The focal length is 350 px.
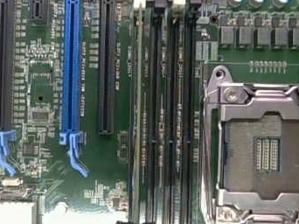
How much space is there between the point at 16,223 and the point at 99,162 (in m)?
0.06

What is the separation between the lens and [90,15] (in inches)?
8.01

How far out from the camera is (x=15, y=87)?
0.20 metres

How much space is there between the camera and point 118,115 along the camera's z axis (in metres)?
0.20

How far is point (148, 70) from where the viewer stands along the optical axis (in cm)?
20.4

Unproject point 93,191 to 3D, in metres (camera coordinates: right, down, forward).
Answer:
(-0.034, 0.048, 0.204)

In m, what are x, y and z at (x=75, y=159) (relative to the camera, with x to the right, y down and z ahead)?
(-0.042, 0.027, 0.195)

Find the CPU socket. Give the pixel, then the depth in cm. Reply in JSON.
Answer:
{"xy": [268, 155], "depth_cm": 20.8}

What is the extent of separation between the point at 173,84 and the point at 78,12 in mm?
70

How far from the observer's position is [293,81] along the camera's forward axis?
211mm

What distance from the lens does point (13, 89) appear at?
0.20m

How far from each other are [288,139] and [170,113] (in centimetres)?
7.1

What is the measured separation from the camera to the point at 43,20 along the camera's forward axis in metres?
0.20

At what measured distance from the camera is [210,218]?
207 mm

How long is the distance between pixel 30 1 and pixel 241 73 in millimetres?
132
